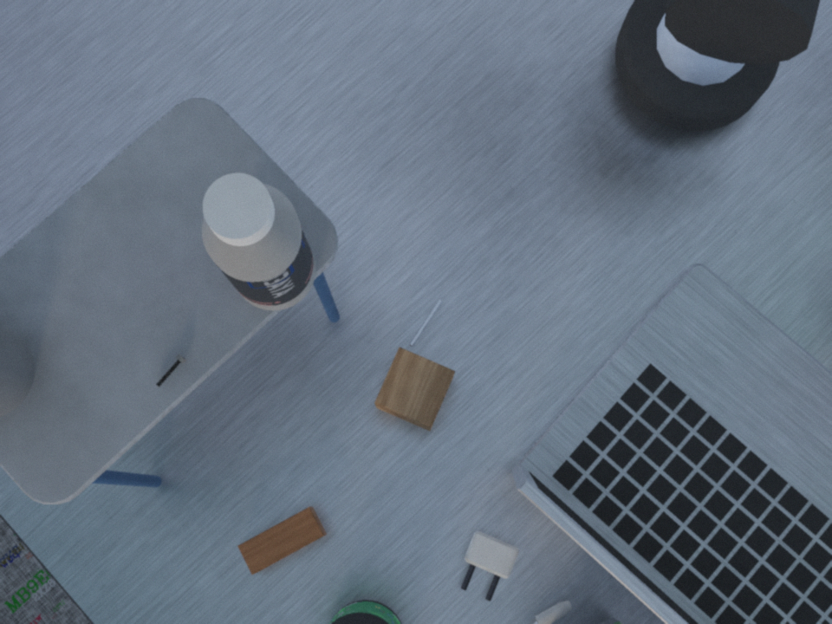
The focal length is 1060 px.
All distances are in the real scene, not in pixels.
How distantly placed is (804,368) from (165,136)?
1.596 ft

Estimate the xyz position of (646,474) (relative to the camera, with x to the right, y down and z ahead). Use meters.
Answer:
(0.167, 0.118, 0.771)

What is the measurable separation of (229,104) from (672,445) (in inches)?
16.80

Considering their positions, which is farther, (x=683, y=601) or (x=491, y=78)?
(x=491, y=78)

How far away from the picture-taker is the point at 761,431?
778 millimetres

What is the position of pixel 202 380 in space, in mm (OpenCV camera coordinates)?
(-118, 37, 587)

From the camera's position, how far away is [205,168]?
605mm

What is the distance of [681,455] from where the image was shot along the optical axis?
77.4cm

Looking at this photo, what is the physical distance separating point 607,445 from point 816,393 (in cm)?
15.9

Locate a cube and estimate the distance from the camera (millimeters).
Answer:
(414, 388), 751 millimeters

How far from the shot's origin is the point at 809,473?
0.77 m

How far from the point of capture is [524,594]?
76.8cm

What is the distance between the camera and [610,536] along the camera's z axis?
30.07 inches

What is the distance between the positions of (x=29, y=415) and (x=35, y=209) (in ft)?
0.94

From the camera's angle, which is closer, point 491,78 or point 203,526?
point 203,526

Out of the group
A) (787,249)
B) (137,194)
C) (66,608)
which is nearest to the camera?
(137,194)

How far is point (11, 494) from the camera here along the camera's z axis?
0.78m

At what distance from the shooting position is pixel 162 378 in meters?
0.58
